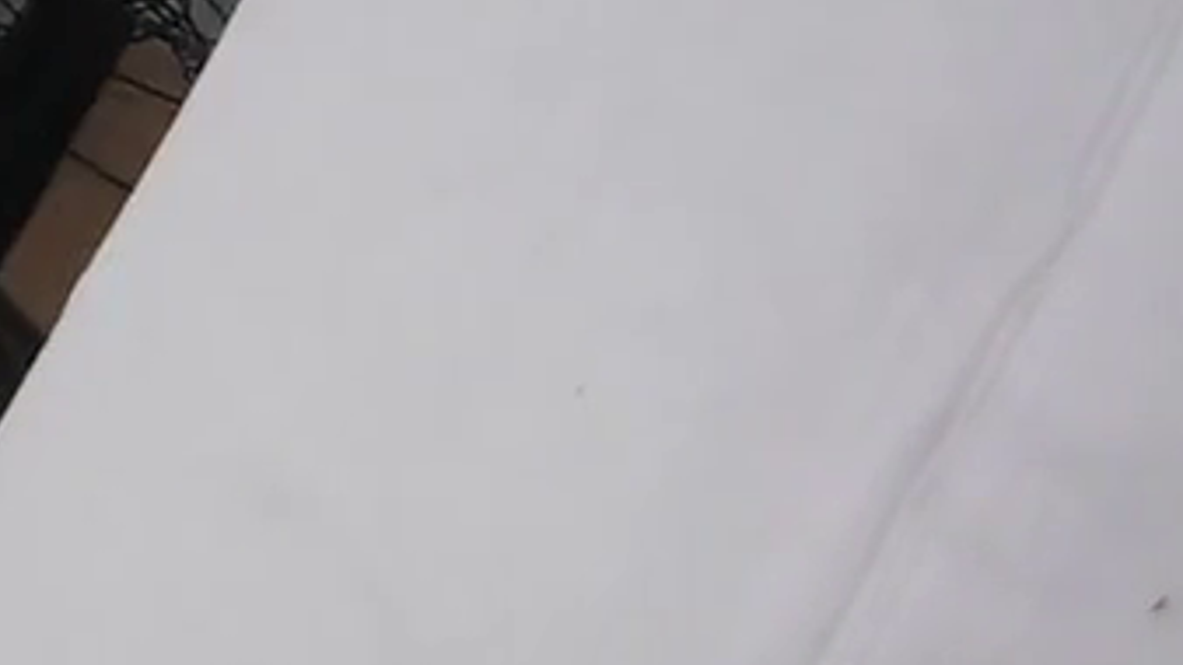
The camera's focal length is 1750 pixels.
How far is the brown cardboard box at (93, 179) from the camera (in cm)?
171.5
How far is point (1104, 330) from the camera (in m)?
0.406
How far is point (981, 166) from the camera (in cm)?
44.6
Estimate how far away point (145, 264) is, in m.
0.629
